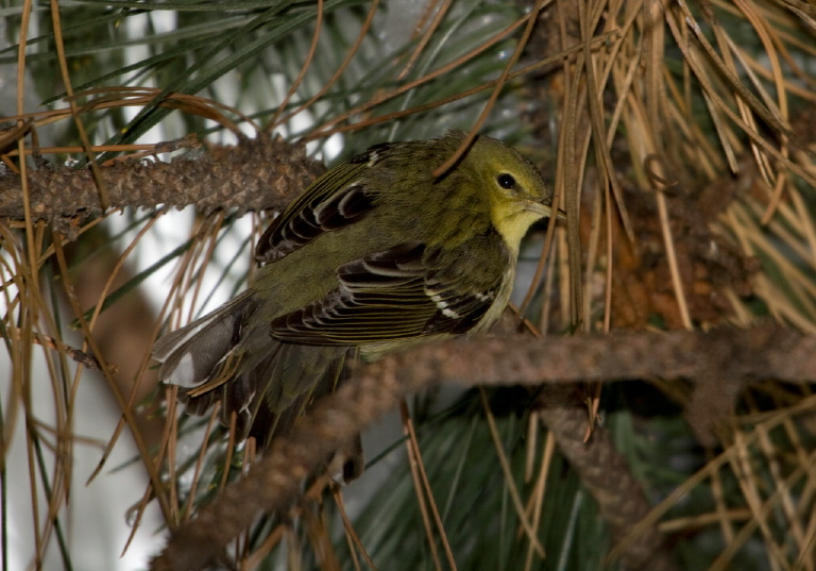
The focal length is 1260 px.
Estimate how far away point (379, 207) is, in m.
0.344
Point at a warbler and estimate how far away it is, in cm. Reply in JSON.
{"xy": [360, 278], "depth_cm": 33.4}
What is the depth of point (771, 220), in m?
0.350
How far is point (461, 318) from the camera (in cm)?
34.8
